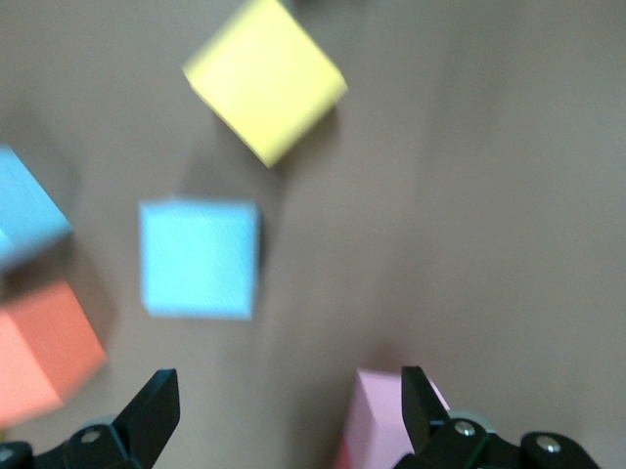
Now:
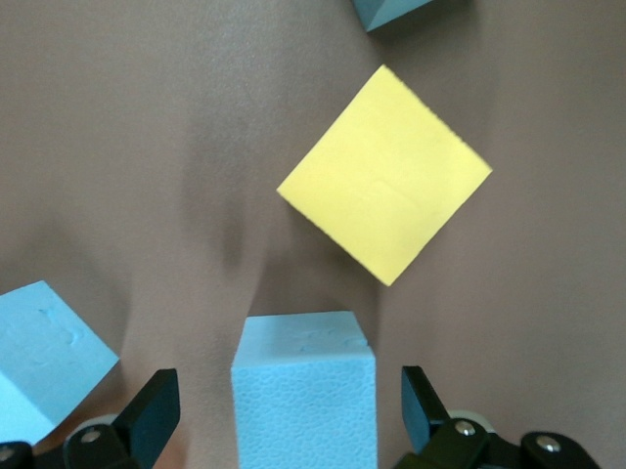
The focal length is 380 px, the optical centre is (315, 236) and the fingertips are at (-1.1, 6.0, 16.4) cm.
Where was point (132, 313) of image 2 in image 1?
[82, 186]
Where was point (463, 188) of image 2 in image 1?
[321, 91]
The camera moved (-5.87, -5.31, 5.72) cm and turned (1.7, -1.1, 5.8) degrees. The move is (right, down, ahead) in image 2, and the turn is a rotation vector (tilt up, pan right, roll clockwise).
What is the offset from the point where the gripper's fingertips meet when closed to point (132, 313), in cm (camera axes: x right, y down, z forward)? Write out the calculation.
In image 1: (82, 186)
Lens distortion: small
Corrected for the turn = (82, 186) rotated by (-1.7, 1.1, -5.8) degrees = (89, 221)
Disparity in y = 221 - 313 = -92 px
Pixels from centre = 221 - 236 = -15 px
Depth = (focal length * move down - pixels from centre * move ahead) / disparity = (380 * (-5.31) - (-15) * 5.72) / (-92) = (-2017.8 - (-85.8)) / (-92) = -1932 / (-92) = 21.0 cm
Right of the camera = (x - centre x) * depth / focal length = (132 - 315) * 21.0 / 380 = -10.1 cm
Down from the camera = (y - centre y) * depth / focal length = (313 - 236) * 21.0 / 380 = 4.3 cm
Offset = (right, down, depth) - fingertips = (-10.1, 4.3, 21.0) - (-1.1, 6.0, 16.4) = (-9.0, -1.7, 4.6) cm
Between the fingers? no
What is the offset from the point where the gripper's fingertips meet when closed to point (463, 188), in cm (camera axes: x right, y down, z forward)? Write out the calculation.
In image 1: (321, 91)
Lens distortion: small
Corrected for the turn = (321, 91) rotated by (-1.7, 1.1, -5.8) degrees = (314, 104)
Disparity in x = 314 - 463 = -149 px
Pixels from centre = 314 - 315 = -1 px
Depth = (focal length * move right - pixels from centre * move ahead) / disparity = (380 * (-5.87) - (-1) * 5.72) / (-149) = (-2230.6 - (-5.72)) / (-149) = -2224.88 / (-149) = 14.9 cm
Right of the camera = (x - centre x) * depth / focal length = (463 - 315) * 14.9 / 380 = 5.8 cm
Down from the camera = (y - centre y) * depth / focal length = (188 - 236) * 14.9 / 380 = -1.9 cm
Offset = (right, down, depth) - fingertips = (5.8, -1.9, 14.9) - (-1.1, 6.0, 16.4) = (6.9, -7.9, -1.5) cm
Between the fingers? no
